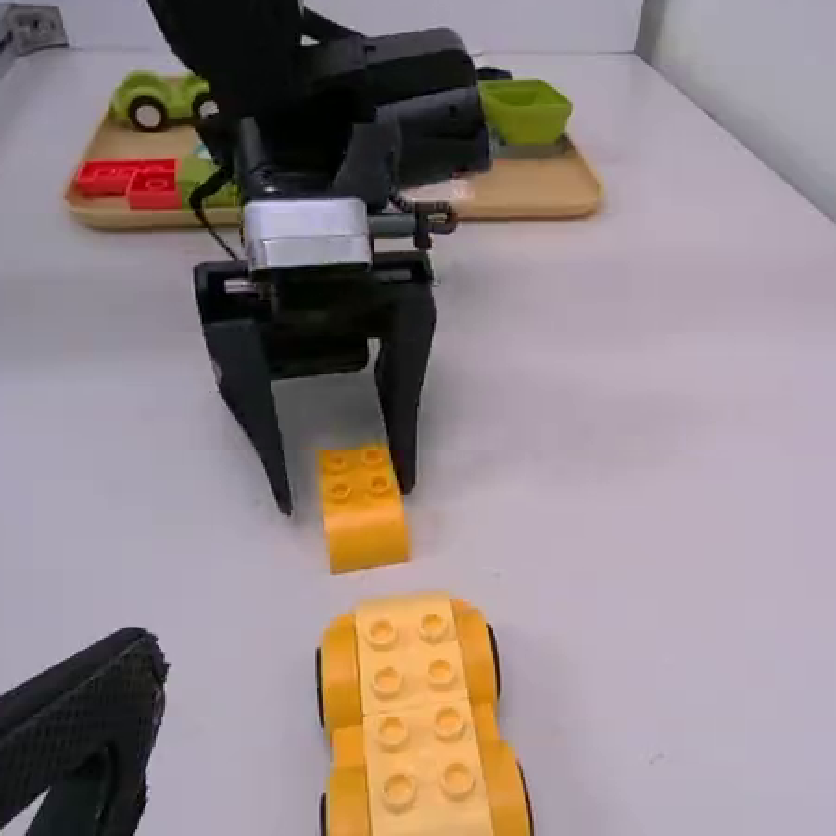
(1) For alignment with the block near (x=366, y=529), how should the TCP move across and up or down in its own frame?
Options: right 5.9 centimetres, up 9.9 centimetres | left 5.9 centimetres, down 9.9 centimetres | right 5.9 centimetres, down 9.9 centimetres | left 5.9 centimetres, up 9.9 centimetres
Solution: left 5.9 centimetres, down 9.9 centimetres
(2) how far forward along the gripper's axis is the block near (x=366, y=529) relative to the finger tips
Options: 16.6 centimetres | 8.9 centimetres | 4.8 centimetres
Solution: 16.6 centimetres
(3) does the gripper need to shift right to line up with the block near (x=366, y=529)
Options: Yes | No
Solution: No
